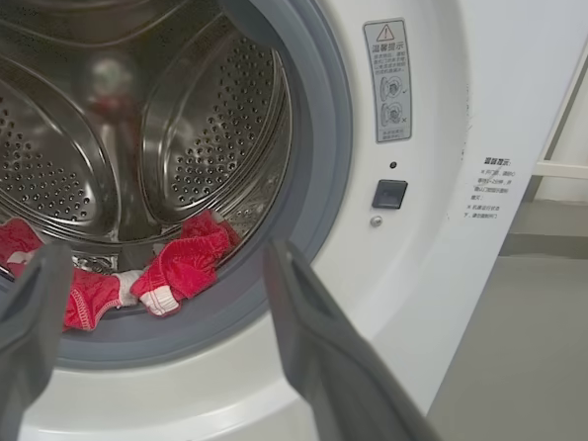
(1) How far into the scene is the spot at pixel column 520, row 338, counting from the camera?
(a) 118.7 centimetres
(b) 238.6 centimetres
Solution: a
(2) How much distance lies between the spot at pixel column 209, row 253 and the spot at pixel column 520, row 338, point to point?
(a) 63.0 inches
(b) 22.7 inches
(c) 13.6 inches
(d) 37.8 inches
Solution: d
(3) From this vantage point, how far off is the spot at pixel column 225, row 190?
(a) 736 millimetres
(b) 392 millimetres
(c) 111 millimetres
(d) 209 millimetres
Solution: a
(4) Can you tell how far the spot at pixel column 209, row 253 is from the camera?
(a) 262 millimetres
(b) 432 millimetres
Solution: b
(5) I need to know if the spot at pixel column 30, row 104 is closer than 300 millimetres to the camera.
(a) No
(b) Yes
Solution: a
